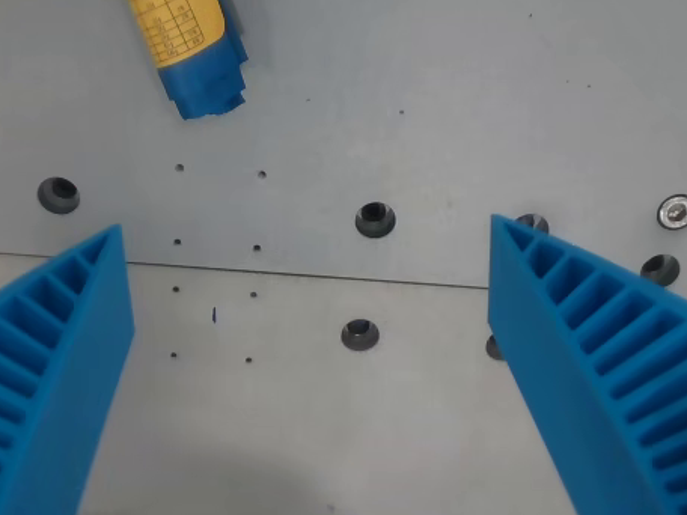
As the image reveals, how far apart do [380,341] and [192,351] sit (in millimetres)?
90

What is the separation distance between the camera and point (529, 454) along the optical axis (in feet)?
1.538

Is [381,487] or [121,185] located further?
[381,487]

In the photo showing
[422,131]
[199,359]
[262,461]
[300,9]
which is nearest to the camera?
[300,9]

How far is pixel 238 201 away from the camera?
401 mm

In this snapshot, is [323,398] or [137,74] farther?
[323,398]

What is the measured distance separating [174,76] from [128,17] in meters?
0.043

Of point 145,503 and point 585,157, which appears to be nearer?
point 585,157

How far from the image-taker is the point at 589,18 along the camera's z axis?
371mm

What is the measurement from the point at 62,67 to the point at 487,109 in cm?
17.8

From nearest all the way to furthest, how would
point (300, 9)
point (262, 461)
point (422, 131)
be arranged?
point (300, 9) < point (422, 131) < point (262, 461)

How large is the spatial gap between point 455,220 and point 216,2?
14.5 cm

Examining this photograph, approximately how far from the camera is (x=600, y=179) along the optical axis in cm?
40.4

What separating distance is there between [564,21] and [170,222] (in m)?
0.188

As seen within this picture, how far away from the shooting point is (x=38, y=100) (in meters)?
0.376

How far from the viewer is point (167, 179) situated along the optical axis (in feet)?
1.296

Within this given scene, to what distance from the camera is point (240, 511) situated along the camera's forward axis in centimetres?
47.9

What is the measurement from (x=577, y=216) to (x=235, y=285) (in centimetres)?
15.8

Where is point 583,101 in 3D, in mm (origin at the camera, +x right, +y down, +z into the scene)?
(101, -66, 387)

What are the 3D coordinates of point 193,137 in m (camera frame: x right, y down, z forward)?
(-0.064, -0.051, 0.387)

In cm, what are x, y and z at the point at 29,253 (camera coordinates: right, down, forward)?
(-14.1, -0.2, 40.7)

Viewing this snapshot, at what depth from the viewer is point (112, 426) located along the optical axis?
0.452 m

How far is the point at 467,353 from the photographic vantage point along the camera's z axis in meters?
0.441
